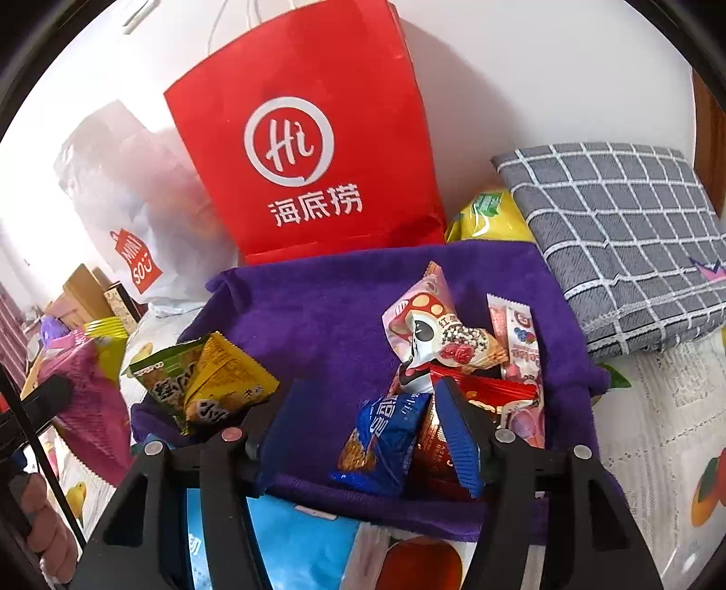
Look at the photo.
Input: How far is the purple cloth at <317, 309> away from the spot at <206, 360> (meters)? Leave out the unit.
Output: 0.120
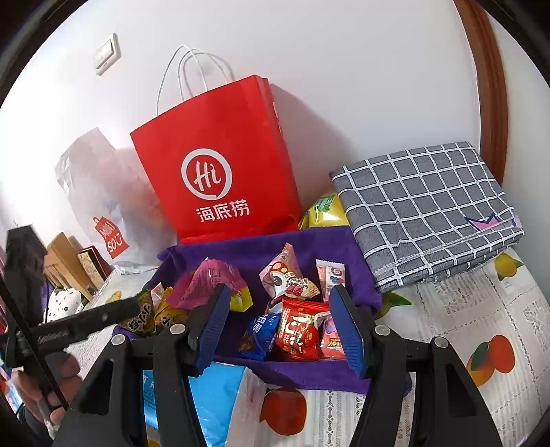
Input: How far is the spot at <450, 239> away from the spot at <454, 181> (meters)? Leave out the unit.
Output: 0.139
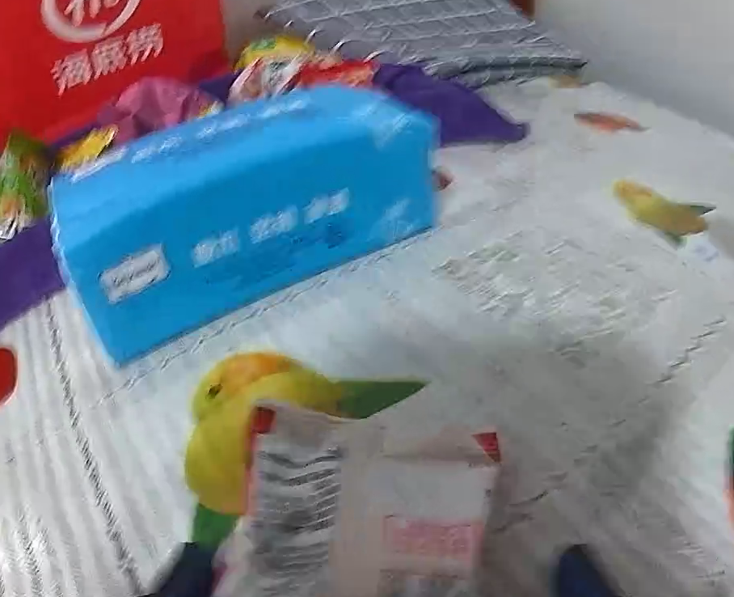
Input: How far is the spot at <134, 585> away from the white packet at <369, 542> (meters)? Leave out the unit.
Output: 0.066
